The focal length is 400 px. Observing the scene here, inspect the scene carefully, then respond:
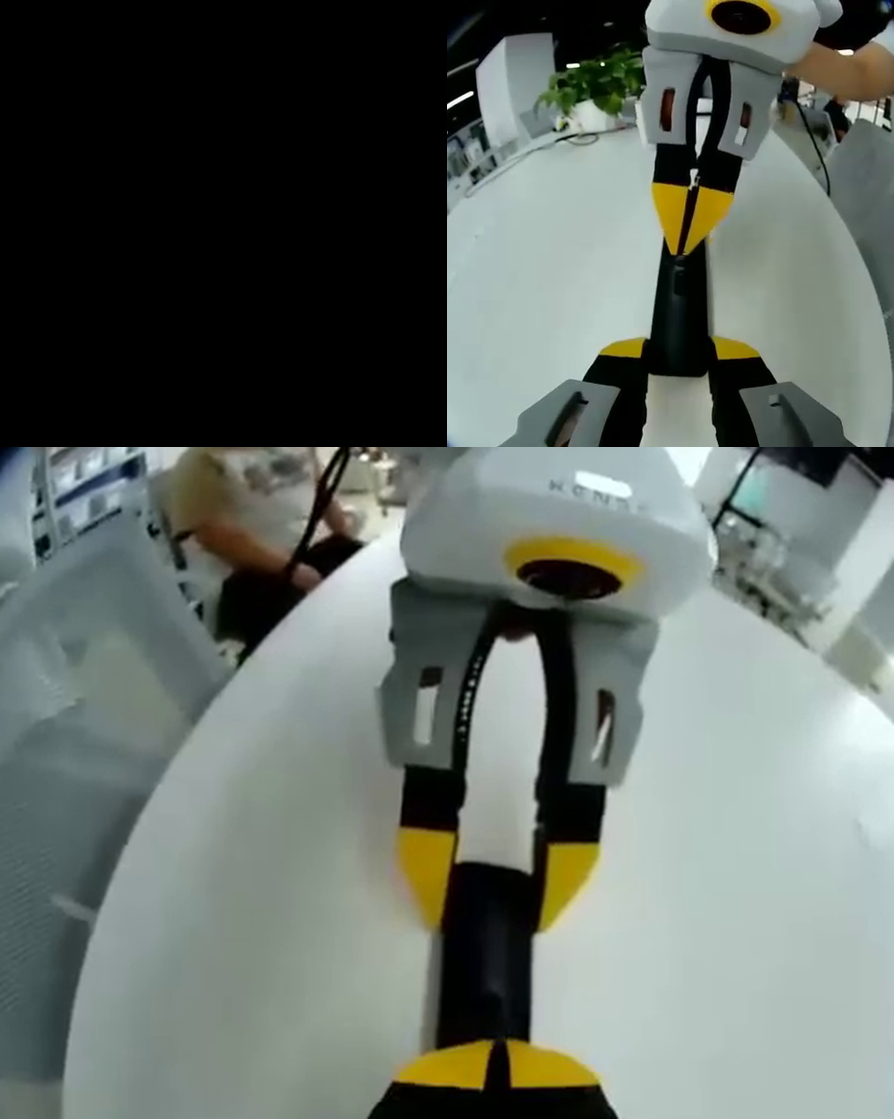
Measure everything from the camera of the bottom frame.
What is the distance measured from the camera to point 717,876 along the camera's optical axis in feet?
0.644

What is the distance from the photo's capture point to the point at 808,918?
0.601 ft

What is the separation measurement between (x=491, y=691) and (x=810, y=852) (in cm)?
28.2

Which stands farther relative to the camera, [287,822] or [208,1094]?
[287,822]

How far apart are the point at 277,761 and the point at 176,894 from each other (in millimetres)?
92

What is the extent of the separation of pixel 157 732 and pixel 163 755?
0.063 feet

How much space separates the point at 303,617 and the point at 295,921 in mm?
250

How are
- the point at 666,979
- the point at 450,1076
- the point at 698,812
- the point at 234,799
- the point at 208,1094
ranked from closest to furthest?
1. the point at 450,1076
2. the point at 208,1094
3. the point at 666,979
4. the point at 234,799
5. the point at 698,812

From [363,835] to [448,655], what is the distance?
0.101 meters

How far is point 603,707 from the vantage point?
0.449 ft

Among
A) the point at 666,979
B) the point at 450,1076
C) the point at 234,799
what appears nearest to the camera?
the point at 450,1076

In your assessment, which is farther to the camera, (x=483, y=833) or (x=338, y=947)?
(x=483, y=833)

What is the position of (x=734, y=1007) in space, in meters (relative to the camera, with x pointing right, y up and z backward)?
(0.155, -0.118, -0.149)

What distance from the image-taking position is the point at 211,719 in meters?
0.231

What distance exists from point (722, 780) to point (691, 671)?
0.441 feet

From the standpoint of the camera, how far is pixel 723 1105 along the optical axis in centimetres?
11.7

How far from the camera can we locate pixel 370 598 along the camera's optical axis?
1.061ft

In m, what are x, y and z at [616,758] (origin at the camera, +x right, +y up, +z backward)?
(0.061, 0.011, -0.137)

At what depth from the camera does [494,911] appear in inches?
6.35

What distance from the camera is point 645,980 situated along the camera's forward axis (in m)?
0.159

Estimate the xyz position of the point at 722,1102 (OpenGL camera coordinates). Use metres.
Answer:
(0.138, -0.160, -0.117)

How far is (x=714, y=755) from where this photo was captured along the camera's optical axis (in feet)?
0.844
